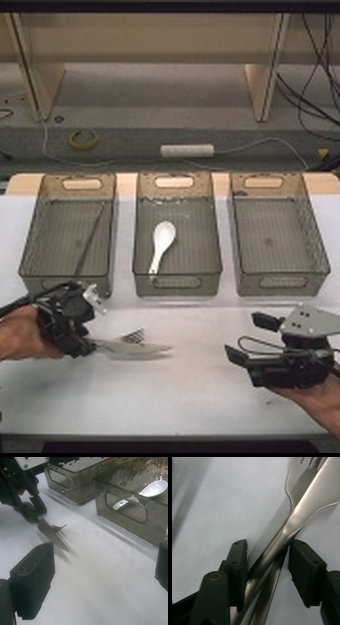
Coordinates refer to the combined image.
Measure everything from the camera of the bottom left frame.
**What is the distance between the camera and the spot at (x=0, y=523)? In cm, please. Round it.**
around 34 cm

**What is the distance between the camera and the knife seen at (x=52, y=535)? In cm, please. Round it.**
around 26 cm

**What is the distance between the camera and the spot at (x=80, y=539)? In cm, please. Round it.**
around 27 cm

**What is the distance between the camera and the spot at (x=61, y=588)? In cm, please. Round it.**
around 21 cm

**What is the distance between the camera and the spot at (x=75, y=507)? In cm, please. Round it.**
around 35 cm

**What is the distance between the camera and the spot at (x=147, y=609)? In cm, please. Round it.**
around 17 cm

